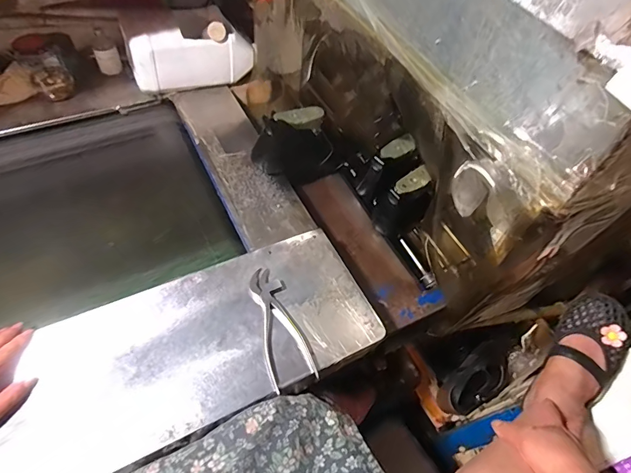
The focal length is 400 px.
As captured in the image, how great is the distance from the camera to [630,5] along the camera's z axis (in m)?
0.299

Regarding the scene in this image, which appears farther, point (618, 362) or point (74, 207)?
point (74, 207)

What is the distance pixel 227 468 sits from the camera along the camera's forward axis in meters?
0.453

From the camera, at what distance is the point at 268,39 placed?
3.049ft

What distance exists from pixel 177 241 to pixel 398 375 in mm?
629

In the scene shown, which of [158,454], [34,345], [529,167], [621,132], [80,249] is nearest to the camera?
[621,132]

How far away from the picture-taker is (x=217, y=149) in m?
0.809

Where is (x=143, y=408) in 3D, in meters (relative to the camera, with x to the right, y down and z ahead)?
(-0.227, 0.227, 0.527)

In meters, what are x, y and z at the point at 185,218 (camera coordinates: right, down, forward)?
(-0.234, -0.033, 0.722)

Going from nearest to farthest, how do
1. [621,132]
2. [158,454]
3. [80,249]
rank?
[621,132], [158,454], [80,249]

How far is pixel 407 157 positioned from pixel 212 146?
1.295ft

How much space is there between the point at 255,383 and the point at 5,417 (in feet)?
1.041

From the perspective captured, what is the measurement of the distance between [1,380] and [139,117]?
23.23 inches

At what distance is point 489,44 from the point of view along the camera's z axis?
1.334 ft

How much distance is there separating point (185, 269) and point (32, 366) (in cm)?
24.0

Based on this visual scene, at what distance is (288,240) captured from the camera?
68.6 cm

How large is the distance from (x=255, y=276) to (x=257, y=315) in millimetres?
66

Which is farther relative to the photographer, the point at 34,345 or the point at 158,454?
the point at 34,345

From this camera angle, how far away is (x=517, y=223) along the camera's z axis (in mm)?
470

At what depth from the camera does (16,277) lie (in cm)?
65.7

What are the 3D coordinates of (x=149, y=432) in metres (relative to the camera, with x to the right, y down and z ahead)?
(-0.211, 0.250, 0.510)

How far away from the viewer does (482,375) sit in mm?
908

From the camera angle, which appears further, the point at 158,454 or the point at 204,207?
the point at 204,207
